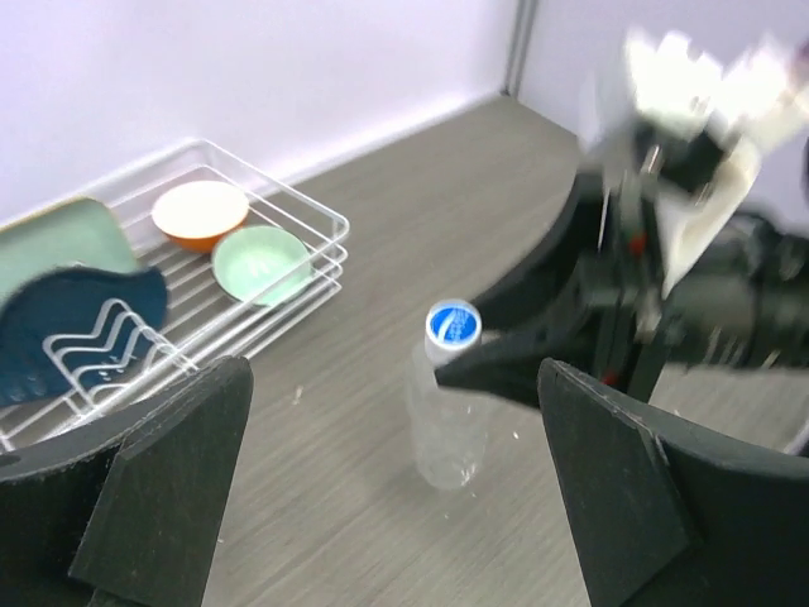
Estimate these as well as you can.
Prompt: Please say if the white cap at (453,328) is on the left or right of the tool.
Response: Right.

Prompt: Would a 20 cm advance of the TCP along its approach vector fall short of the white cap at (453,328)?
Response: No.

